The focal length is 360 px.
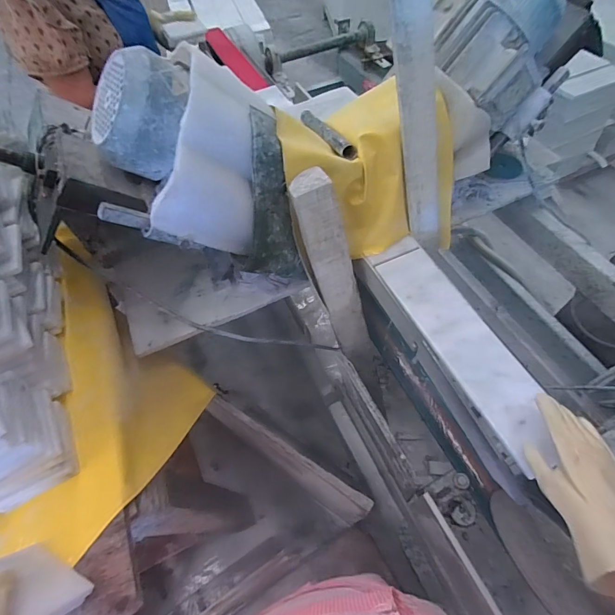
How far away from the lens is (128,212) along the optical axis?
0.49 metres

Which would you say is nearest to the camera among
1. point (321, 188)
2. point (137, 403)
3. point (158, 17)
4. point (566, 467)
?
point (566, 467)

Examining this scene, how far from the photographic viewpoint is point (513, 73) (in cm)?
56.6

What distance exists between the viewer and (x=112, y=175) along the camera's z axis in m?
0.53

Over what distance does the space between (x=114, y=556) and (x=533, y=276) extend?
1.77 meters

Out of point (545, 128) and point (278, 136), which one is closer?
point (278, 136)

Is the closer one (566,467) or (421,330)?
(566,467)

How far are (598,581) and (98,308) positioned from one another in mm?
806

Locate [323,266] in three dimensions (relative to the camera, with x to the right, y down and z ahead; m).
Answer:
(0.029, -0.074, 0.655)

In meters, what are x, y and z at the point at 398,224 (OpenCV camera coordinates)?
(0.176, -0.161, 0.700)

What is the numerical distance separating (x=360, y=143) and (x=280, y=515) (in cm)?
110.9

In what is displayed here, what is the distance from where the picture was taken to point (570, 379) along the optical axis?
1269 mm

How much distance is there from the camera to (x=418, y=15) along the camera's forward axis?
1.644 feet

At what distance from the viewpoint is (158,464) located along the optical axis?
1.877ft

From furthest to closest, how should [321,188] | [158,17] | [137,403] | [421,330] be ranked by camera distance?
[158,17]
[137,403]
[421,330]
[321,188]

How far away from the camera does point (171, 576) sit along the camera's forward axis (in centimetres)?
106.8

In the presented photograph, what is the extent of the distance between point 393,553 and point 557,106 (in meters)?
1.59

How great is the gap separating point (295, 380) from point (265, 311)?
0.30 m

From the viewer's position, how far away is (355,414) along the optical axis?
110.9 centimetres

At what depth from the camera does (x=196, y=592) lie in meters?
1.04

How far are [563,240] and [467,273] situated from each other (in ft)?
1.65

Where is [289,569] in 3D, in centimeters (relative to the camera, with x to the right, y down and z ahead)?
(-5.7, 83.2, 115.4)

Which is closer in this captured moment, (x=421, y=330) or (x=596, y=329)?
(x=421, y=330)
